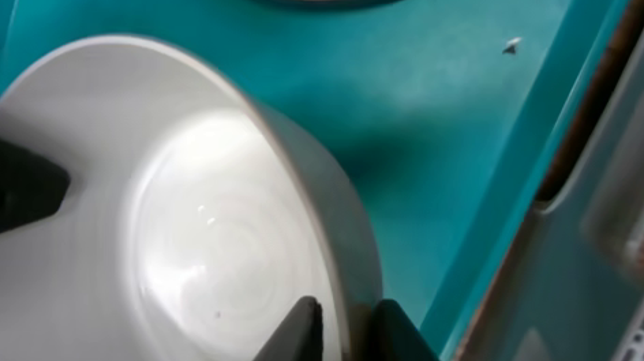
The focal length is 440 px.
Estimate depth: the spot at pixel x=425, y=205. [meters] Estimated at 0.203 m.
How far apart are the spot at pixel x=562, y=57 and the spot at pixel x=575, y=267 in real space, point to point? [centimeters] Roughly 9.0 cm in a straight line.
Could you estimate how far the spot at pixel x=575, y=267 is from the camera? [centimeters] Approximately 13.5 cm.
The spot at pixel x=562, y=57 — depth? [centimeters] Somewhere near 17.4 cm.
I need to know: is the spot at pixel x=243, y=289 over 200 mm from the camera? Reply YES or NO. NO
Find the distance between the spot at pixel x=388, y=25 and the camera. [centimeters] 19.6 cm, roughly.
